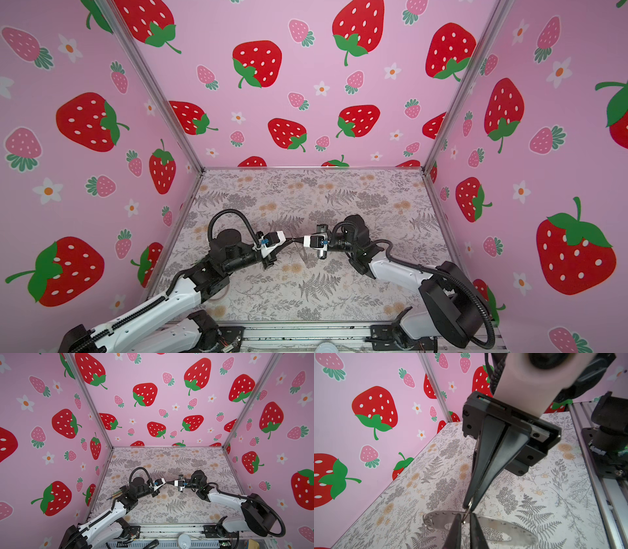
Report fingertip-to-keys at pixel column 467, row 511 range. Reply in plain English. Straight-line range from the fingertips to the keys at pixel column 467, row 511: 1 centimeter.
